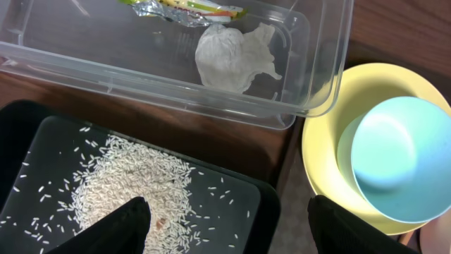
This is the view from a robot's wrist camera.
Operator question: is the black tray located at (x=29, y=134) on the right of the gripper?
No.
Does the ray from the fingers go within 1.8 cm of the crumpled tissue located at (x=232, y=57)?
No.
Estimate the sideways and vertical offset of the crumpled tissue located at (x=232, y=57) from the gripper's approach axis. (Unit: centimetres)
0.6 cm to the right, 3.5 cm up.
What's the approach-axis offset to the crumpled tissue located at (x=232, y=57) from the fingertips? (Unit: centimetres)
About 16.0 cm.
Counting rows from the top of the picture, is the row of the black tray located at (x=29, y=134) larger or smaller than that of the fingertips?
Smaller.
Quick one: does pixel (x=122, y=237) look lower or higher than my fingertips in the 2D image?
Lower.
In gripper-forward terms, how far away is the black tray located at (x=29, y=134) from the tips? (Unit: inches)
About 5.3 in.
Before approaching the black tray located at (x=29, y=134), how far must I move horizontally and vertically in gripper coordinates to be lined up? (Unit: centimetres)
20.4 cm to the left, 3.7 cm down.
